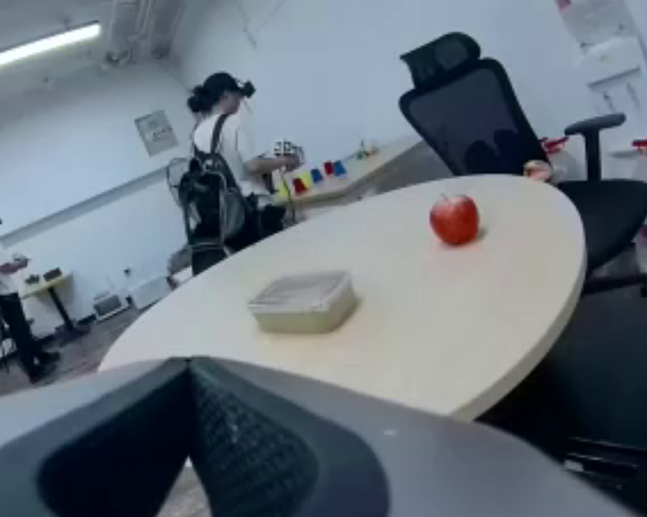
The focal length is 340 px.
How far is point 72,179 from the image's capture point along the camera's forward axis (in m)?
3.366

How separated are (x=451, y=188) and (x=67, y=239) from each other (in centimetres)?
420.7

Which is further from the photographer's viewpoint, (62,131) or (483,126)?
(62,131)

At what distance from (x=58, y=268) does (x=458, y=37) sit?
4444 millimetres

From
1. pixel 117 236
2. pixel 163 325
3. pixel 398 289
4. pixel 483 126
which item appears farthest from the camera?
pixel 117 236

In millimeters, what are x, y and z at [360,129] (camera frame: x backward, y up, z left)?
(-2640, 969, -318)

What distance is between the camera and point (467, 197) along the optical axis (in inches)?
23.67

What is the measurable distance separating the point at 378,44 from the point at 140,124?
3.247 m

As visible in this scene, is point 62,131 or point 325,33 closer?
point 325,33

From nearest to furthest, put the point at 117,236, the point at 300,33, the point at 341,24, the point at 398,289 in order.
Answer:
the point at 398,289 → the point at 341,24 → the point at 300,33 → the point at 117,236

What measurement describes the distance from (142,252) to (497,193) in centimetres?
418.5

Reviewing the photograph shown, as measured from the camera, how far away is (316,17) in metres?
2.302

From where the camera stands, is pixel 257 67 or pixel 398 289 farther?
pixel 257 67

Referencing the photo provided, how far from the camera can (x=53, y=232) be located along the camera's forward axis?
10.878 ft

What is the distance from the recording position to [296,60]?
105.80 inches

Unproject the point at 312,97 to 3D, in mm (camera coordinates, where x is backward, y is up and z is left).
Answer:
(-2797, 1349, 34)

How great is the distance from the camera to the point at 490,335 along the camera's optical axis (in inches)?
15.76

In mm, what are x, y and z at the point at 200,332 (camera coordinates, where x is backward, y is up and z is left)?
(-689, -160, 243)

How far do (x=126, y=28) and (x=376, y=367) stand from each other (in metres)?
4.404

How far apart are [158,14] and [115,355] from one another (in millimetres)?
4115

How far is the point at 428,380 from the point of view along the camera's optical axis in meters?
0.378

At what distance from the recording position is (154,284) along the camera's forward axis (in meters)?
3.806

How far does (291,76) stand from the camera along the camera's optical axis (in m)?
2.827
